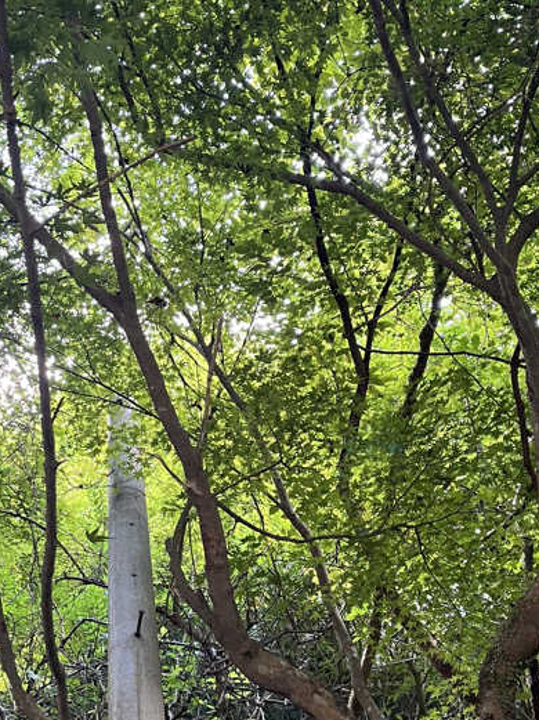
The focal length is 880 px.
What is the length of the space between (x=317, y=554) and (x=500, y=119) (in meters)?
2.27

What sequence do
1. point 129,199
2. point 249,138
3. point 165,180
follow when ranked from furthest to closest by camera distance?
1. point 165,180
2. point 249,138
3. point 129,199

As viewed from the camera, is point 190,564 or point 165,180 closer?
point 165,180

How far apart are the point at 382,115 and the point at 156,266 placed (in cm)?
138

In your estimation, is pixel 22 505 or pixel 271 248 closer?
pixel 271 248

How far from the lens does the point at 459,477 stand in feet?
13.9

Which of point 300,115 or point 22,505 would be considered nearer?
point 300,115

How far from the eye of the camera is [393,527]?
3.91m

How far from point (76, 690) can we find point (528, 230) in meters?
6.22

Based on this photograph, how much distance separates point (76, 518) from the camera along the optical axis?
923 centimetres

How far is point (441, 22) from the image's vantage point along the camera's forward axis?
407cm

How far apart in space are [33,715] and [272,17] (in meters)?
2.93

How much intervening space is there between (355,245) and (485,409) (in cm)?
109

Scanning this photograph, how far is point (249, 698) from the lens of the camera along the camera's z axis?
7.22m

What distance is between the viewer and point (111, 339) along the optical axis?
4.83 metres

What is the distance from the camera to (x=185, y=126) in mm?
3919

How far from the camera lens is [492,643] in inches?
143

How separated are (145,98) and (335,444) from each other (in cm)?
188

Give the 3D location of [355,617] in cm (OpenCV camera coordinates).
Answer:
(49, 150, 506)

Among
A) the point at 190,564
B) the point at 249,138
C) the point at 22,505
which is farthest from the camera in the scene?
the point at 190,564

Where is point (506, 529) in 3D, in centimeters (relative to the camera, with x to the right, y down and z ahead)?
(114, 83, 433)

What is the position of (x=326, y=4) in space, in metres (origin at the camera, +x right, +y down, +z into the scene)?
(0.24, -1.52, 3.93)

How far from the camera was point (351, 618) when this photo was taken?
5.27m
